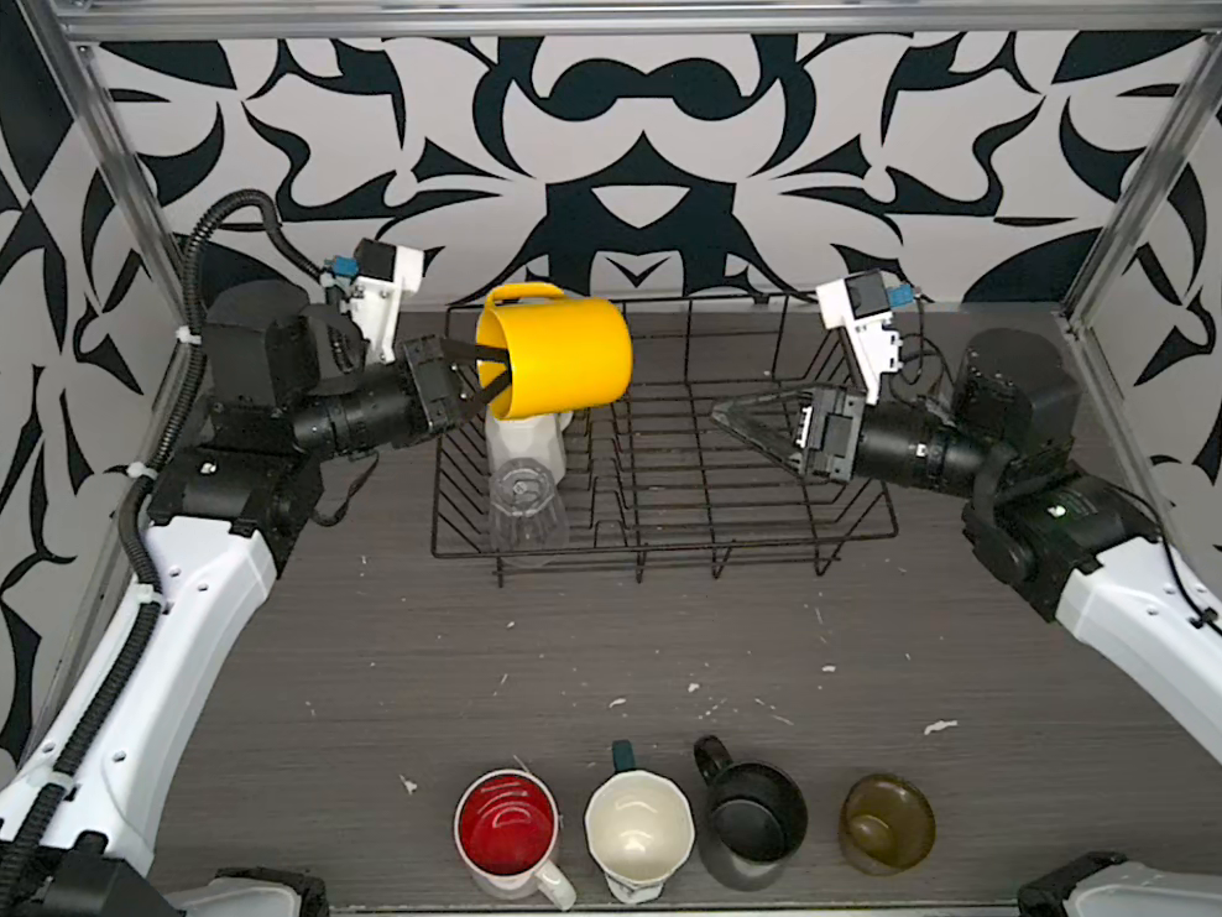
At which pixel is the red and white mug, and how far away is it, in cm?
(505, 819), 81.5 cm
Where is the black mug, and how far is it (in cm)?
(757, 812), 83.0 cm
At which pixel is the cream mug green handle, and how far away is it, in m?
(641, 828), 0.810 m
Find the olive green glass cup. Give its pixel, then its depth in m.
(887, 819), 0.822 m
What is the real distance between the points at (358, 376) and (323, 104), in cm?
53.9
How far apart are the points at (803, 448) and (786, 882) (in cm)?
42.2
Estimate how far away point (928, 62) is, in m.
1.015
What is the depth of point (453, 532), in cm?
93.5
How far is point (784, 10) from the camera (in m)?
0.951
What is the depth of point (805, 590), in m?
0.983
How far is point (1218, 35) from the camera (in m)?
0.969
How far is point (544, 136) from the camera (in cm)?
108.6
